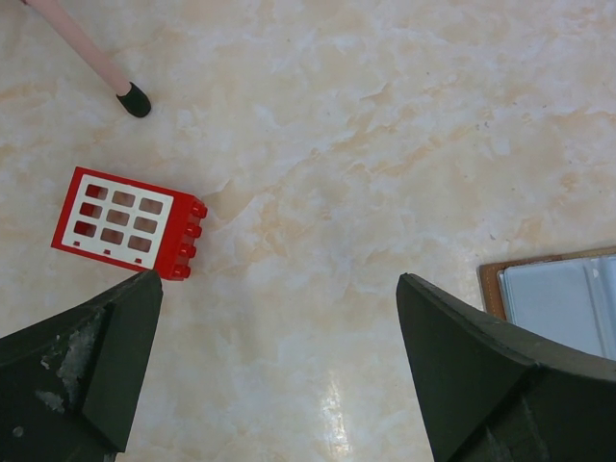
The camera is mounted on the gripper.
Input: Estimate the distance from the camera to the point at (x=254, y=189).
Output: 32.9 cm.
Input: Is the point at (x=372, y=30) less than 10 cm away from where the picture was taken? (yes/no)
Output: No.
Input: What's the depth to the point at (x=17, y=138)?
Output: 33.6 cm.
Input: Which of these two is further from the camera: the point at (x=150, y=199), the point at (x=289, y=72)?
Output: The point at (x=289, y=72).
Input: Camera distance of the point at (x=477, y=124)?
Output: 33.5 cm.
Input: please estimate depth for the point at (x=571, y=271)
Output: 31.0 cm.
